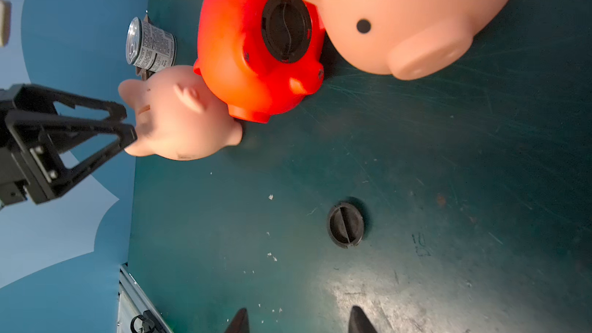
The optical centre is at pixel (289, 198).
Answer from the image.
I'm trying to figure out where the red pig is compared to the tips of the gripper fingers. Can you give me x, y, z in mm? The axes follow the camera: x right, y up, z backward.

-37, 133, -98

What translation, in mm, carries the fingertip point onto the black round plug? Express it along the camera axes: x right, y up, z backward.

-5, 166, -95

